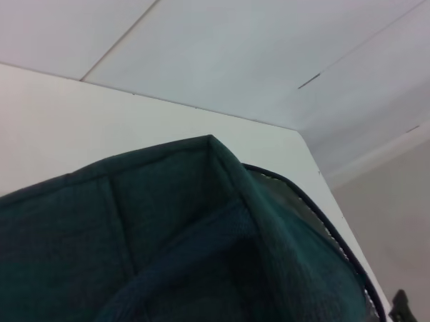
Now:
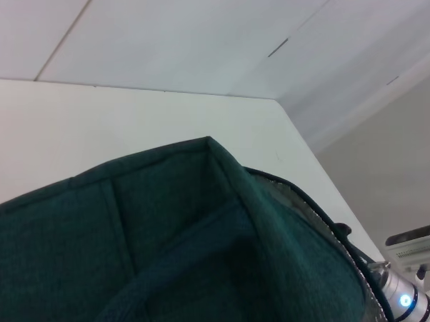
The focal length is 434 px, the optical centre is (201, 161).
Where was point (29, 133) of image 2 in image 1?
[70, 129]
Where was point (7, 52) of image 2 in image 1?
[61, 51]
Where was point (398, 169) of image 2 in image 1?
[409, 217]
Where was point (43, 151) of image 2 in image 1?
[80, 147]
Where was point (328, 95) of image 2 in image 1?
[349, 134]
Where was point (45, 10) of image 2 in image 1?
[104, 16]
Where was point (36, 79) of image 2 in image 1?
[81, 79]
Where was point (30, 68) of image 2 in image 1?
[78, 68]
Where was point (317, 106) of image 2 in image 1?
[337, 144]
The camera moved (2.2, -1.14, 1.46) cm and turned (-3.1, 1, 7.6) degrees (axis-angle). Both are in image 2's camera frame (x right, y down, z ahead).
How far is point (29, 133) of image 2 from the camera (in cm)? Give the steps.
Match in image 1: (70, 129)
Lens distortion: small
With the camera's turn undone = (70, 129) rotated by (3.1, -1, -7.6) degrees = (56, 123)
Disparity in x = 56 - 29 = 27 px
Pixels from centre = 56 - 201 = -145 px
Depth = (focal length * move right - pixels from centre * move ahead) / disparity = (434 * 2.2 - (-145) * 1.46) / 27 = (954.8 - (-211.7)) / 27 = 1166.5 / 27 = 43.2 cm
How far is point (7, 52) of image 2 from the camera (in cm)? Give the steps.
Match in image 1: (61, 51)
Lens distortion: small
With the camera's turn undone = (61, 51) rotated by (3.1, -1, -7.6) degrees = (35, 45)
Disparity in x = 35 - 7 = 28 px
Pixels from centre = 35 - 201 = -166 px
Depth = (focal length * move right - pixels from centre * move ahead) / disparity = (434 * 2.2 - (-166) * 1.46) / 28 = (954.8 - (-242.36)) / 28 = 1197.16 / 28 = 42.8 cm
